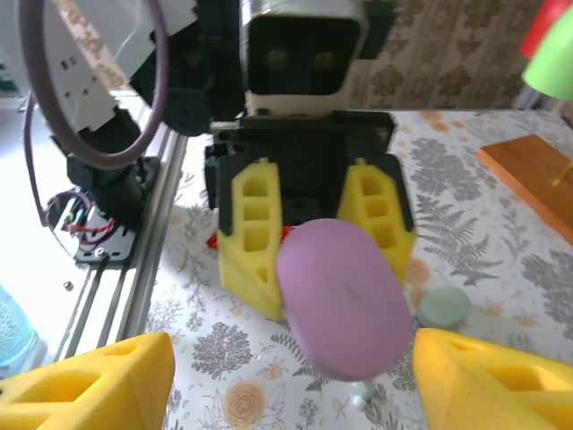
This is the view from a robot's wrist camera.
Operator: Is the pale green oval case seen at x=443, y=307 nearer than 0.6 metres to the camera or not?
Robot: yes
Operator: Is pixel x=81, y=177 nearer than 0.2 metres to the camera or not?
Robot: no
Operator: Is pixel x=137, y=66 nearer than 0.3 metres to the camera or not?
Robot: yes
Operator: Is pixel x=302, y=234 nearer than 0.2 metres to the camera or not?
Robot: yes
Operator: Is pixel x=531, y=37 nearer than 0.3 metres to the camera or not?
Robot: no
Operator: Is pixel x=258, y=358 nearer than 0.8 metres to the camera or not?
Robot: yes
